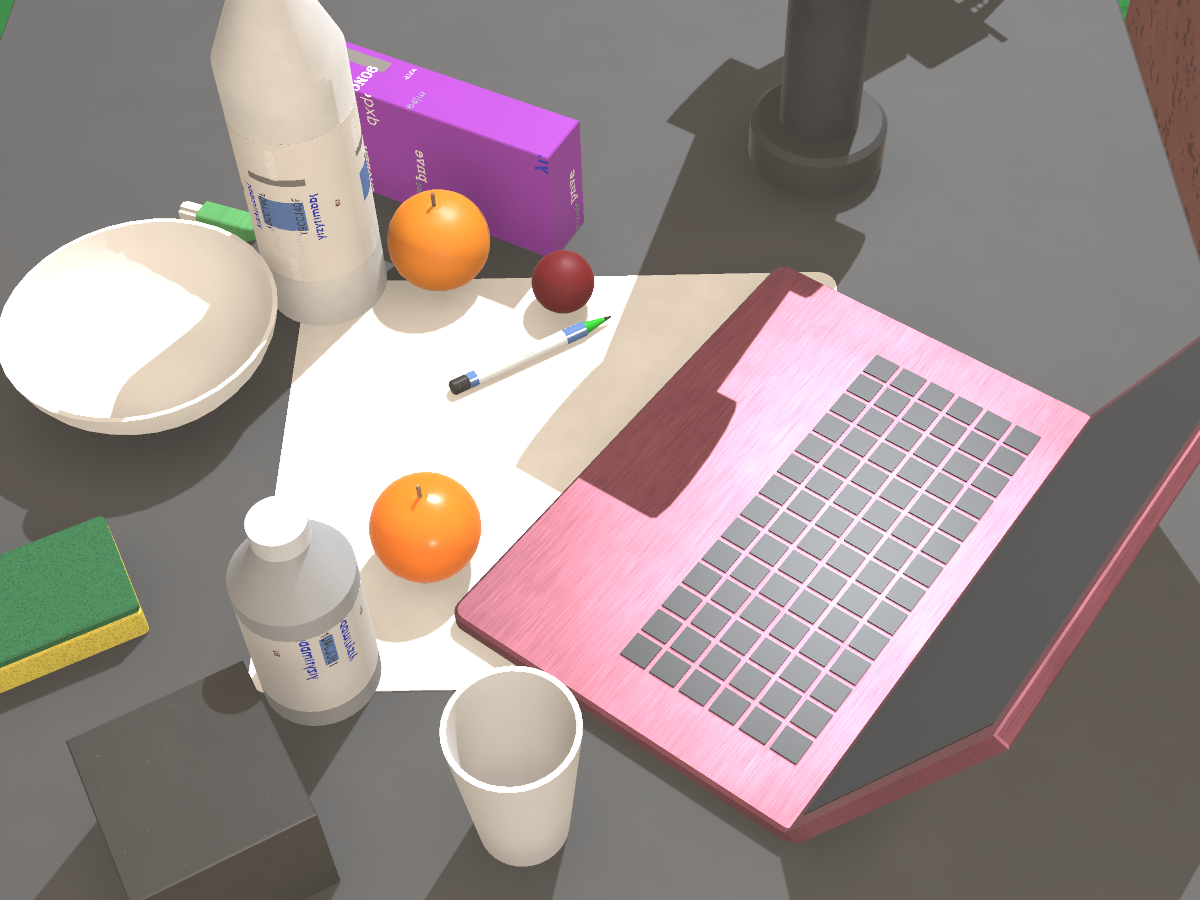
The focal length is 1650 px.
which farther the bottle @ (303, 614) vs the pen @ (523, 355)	the pen
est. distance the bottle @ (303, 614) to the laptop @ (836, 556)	30.0 cm
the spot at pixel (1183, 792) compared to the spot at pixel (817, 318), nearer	the spot at pixel (1183, 792)
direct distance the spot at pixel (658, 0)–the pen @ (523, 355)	38.0 cm
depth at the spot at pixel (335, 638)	81.6 cm
